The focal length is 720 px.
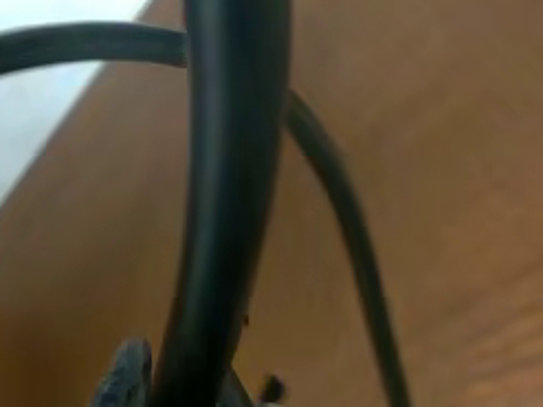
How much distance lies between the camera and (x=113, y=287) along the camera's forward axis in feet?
2.192

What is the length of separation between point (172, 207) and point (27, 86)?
220mm

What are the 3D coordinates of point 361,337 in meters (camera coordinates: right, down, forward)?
(0.053, 0.081, 0.461)

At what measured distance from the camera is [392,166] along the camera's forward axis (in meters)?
0.450

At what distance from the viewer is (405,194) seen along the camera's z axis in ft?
1.452

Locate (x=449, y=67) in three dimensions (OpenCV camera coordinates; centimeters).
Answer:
(10.2, -8.0, 42.3)

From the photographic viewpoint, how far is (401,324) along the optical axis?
44.1 centimetres

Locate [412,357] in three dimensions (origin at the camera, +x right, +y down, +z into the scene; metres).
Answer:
(0.079, 0.087, 0.435)

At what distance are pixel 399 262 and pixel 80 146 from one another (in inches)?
16.09

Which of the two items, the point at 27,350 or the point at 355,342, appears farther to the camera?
the point at 27,350

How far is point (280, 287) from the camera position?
1.684ft

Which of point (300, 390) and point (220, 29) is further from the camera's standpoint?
point (300, 390)

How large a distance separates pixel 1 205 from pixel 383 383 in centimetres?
59.2

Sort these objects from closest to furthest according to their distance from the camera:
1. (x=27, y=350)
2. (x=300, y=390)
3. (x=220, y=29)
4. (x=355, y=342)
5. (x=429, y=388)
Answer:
(x=220, y=29), (x=429, y=388), (x=355, y=342), (x=300, y=390), (x=27, y=350)

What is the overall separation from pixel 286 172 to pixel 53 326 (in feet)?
1.201

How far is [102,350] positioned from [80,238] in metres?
0.117

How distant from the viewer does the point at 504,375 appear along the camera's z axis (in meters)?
0.395

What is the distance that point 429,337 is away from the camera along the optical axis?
42.7cm

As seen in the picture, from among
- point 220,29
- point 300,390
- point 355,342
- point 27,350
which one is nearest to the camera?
point 220,29

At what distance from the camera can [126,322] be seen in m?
0.649

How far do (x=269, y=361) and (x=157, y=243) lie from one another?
0.530ft

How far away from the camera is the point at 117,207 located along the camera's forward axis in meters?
0.670

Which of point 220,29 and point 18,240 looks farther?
point 18,240
